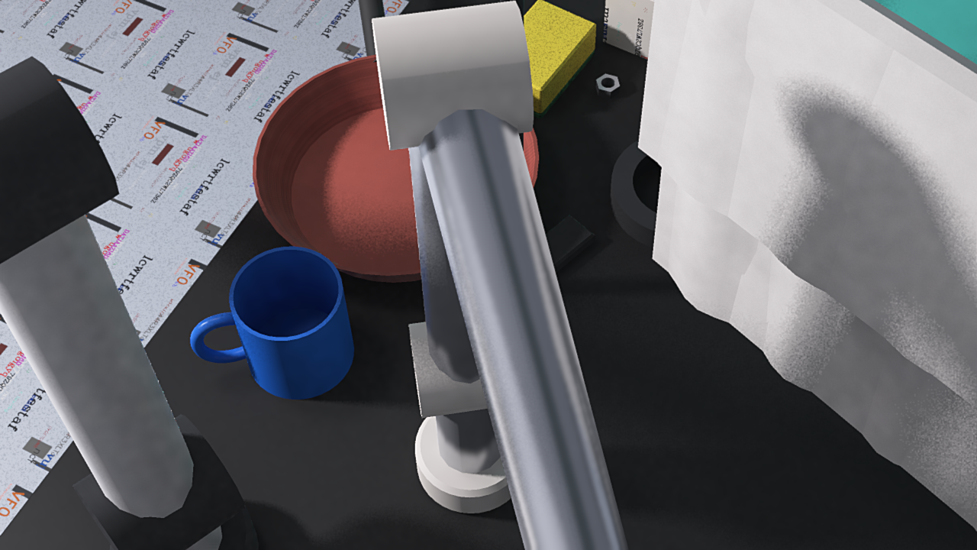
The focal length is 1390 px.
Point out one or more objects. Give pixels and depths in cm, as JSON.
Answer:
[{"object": "mug", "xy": [286, 309], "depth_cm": 112.4}]

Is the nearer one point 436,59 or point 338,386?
point 436,59

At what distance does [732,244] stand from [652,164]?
334 mm

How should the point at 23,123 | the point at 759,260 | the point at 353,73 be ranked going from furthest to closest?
the point at 353,73, the point at 759,260, the point at 23,123

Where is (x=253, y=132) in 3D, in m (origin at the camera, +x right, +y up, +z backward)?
(-0.352, 0.213, -2.075)

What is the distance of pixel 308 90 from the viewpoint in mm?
1214

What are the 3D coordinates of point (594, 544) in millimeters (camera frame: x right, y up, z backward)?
(49, -124, -640)

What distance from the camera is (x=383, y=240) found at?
3.824ft

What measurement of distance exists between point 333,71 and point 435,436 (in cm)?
37.0

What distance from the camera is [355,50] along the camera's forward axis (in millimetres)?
2166

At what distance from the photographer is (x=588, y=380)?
1.090 meters

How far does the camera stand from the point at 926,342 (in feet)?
2.424

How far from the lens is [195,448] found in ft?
2.970

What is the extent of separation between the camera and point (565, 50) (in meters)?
1.236

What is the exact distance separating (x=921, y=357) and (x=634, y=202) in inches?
17.18

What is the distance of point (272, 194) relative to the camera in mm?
1166

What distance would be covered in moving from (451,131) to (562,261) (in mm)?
511

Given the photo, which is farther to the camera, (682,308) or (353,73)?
(353,73)
